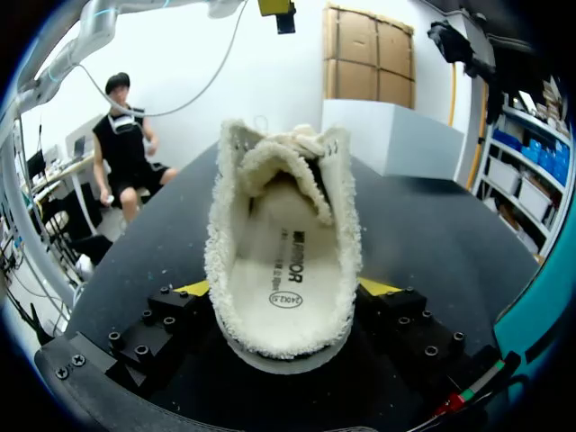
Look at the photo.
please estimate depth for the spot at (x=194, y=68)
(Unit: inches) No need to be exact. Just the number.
41
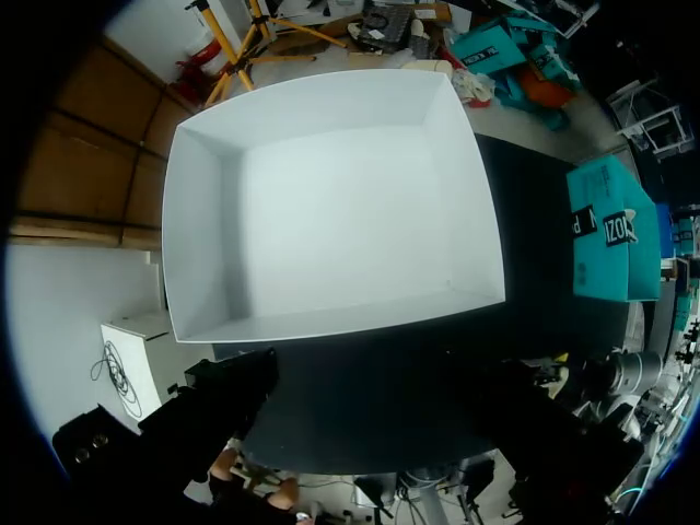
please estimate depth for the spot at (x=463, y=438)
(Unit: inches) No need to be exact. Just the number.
14
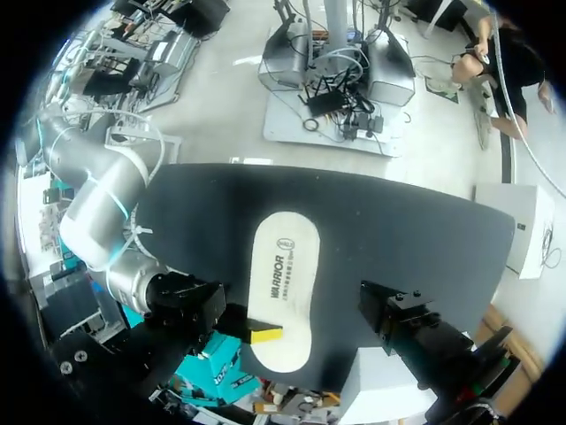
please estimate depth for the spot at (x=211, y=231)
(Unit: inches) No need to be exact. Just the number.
16
